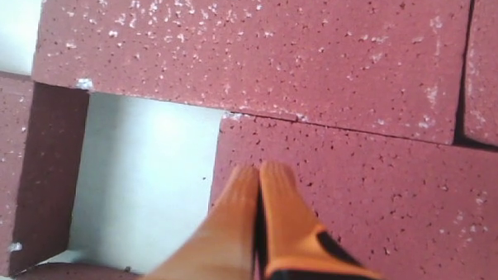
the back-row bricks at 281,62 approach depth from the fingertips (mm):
95
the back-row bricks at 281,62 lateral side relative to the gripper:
right
